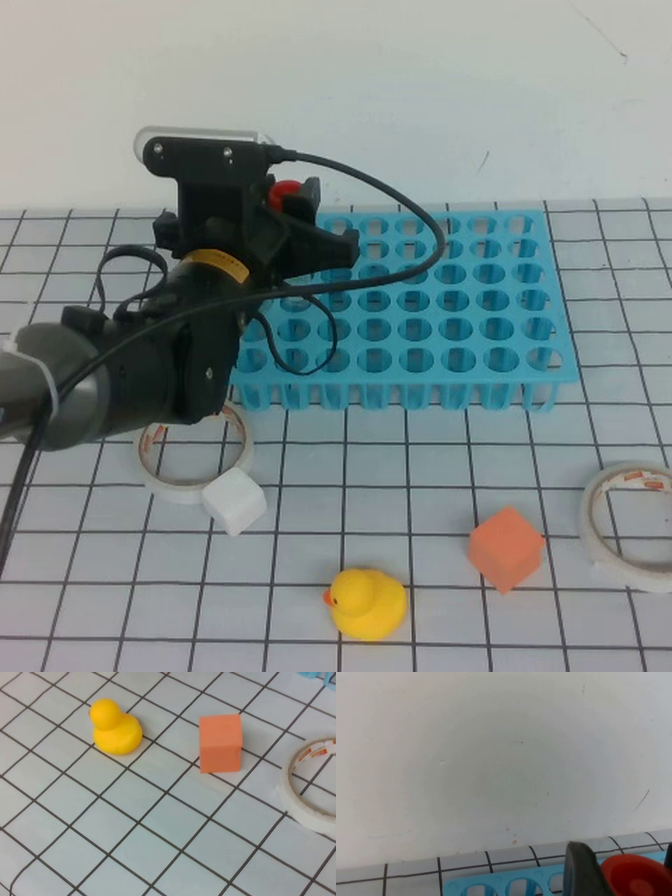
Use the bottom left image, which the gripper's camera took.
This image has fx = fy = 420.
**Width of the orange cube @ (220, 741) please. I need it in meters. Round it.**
0.03 meters

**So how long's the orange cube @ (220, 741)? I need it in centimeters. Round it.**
Around 5 centimeters long.

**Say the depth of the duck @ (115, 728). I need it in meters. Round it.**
Roughly 0.39 meters from the viewpoint.

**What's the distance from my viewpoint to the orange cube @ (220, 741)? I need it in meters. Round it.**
Its depth is about 0.35 meters.

